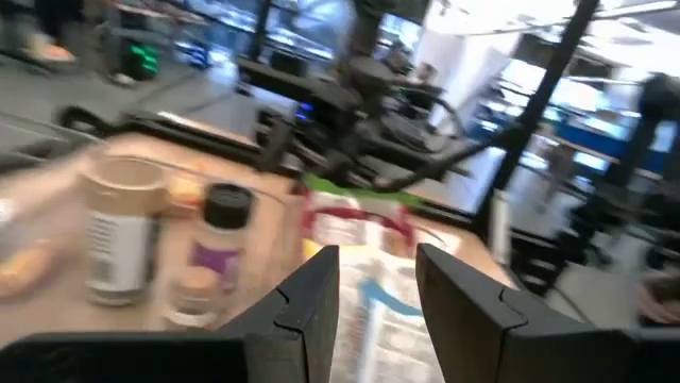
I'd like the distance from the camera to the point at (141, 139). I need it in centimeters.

61.4 centimeters

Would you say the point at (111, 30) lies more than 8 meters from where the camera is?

no

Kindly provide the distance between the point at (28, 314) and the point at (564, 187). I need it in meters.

4.865 meters

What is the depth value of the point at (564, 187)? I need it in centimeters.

413.8 centimeters

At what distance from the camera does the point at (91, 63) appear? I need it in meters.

3.708 meters

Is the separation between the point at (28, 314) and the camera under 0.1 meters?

no

